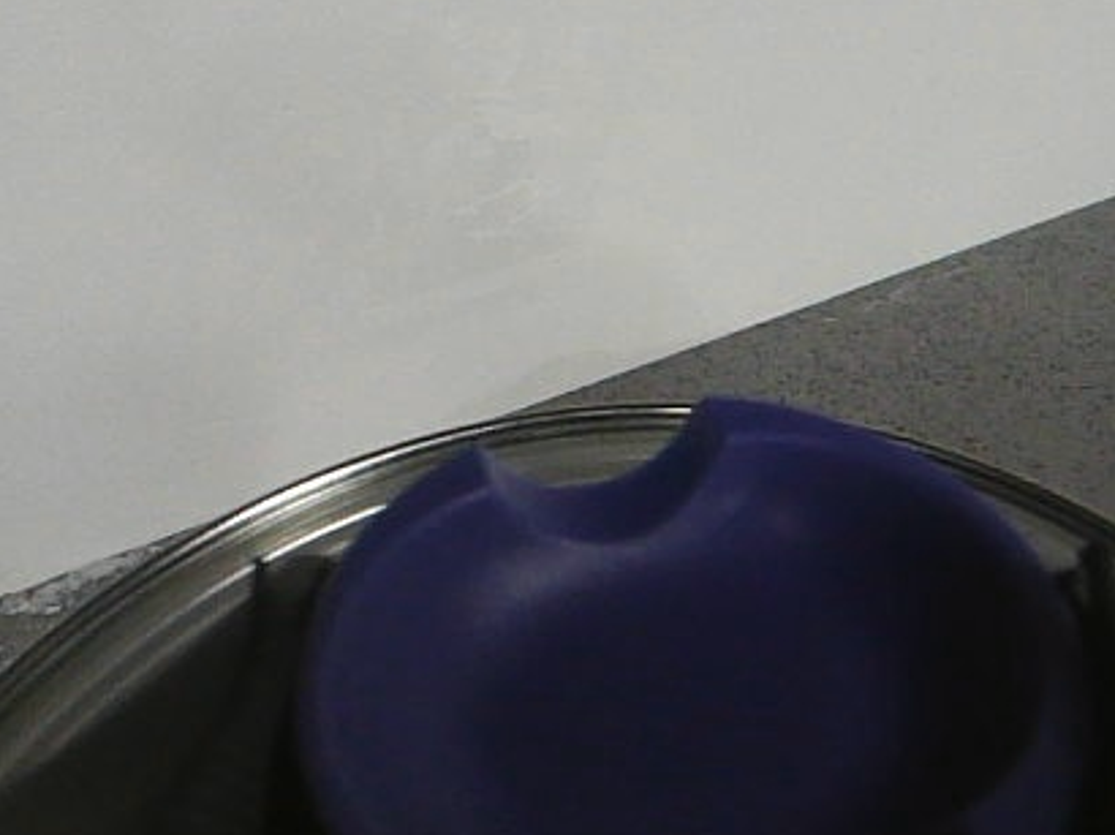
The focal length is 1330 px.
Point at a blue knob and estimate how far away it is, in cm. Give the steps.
Pixel: (730, 713)
Opposite edges: (303, 692), (1083, 692)
Size in the image = 1083 − 303 = 780 px
Actual size ≈ 5.1 cm
Distance = focal length × actual size ÷ size in the image = 1330 × 5.1 ÷ 780 = 8.7 cm
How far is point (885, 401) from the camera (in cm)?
46.7
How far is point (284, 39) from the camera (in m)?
0.357
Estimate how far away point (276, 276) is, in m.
0.389
